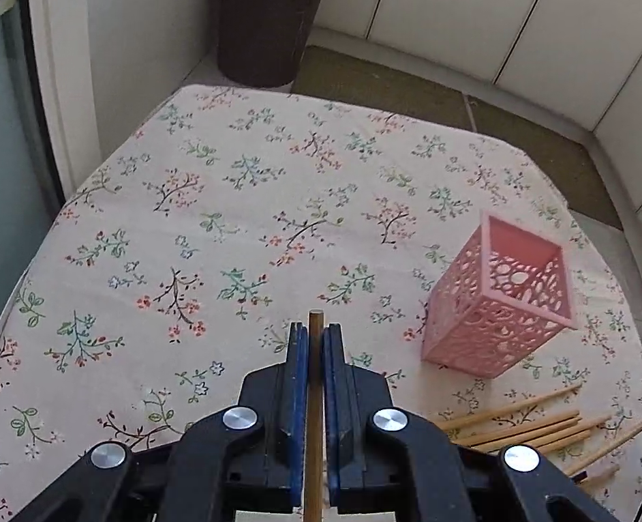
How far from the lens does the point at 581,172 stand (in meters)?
1.100

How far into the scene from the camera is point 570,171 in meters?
1.080

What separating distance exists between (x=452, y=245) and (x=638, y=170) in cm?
94.9

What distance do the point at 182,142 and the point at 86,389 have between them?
25.7 cm

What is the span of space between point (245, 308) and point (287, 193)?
0.126 metres

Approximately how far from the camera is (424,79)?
3.775ft

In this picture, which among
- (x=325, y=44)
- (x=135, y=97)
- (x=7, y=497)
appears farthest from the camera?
(x=325, y=44)

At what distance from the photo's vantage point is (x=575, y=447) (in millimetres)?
290

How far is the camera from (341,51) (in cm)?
111.3

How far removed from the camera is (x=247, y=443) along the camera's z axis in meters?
0.071

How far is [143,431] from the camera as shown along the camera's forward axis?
233mm

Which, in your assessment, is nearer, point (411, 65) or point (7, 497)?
point (7, 497)

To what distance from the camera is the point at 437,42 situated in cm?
103.4

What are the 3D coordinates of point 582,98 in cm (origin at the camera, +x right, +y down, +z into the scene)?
(82.5, -49.5, 106.3)

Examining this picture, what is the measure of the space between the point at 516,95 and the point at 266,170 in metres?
1.063

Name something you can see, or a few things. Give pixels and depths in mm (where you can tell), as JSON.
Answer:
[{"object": "pink perforated holder", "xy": [499, 297], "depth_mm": 237}, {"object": "wooden chopstick", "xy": [311, 504]}, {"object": "floral tablecloth", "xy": [196, 225], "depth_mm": 338}]

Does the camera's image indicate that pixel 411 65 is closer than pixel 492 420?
No

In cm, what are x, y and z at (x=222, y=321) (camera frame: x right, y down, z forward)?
(-7.0, 4.4, 29.3)
